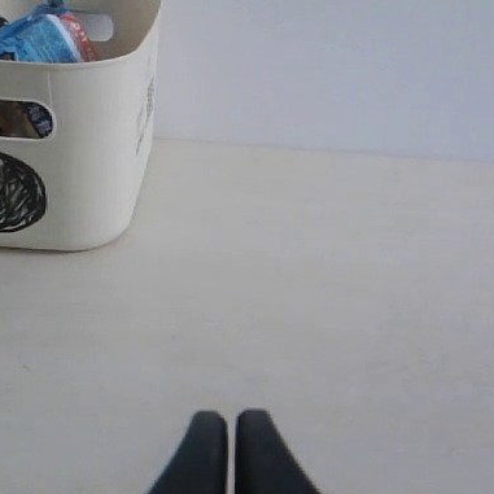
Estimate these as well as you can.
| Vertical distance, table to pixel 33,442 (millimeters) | 0 |
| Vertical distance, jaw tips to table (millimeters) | 171 |
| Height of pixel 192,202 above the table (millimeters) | 0 |
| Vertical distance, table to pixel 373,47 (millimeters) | 108 |
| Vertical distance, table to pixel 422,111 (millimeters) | 50 |
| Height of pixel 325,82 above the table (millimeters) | 71 |
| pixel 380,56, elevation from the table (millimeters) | 100 |
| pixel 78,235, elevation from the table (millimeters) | 19 |
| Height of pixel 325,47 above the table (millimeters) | 105 |
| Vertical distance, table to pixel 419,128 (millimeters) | 33 |
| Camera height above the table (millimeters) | 267 |
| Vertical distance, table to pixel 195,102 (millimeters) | 42 |
